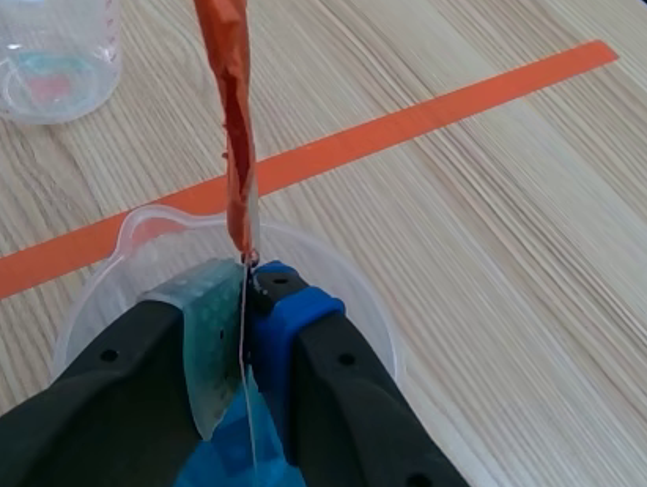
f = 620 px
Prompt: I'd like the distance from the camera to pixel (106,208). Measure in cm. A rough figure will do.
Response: 29 cm.

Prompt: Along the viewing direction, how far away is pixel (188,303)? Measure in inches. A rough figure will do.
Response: 4 in.

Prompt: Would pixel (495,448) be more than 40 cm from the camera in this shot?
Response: No.

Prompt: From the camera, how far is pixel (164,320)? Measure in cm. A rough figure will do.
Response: 10 cm.

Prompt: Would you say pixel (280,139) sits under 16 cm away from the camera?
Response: No.

